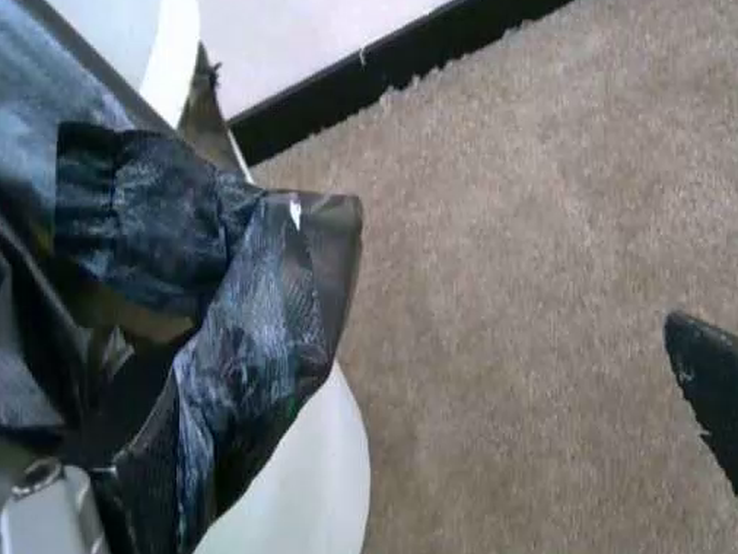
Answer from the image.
Compared with the spot at (121, 410), is the spot at (604, 0) farther from the camera? Answer yes or no.
Answer:
Yes
Which lies at the greater depth: the spot at (344, 429) or the bin at (289, 515)?
Answer:
The spot at (344, 429)
Which is nearer in depth, the spot at (304, 471) or the spot at (48, 102)?
Answer:
The spot at (48, 102)
depth of the spot at (499, 64)
I need it in cm.
Answer:
51.7cm
Find the distance between the spot at (121, 410) and the bin at (289, 515). I need it in cm.
Answer:
17.8cm
Tell me the distance from the viewpoint to the spot at (645, 502). I need it in cm.
Answer:
28.0cm
What's the spatial distance between the spot at (645, 502) and the spot at (304, 471)? I need it in cm.
Answer:
21.3cm
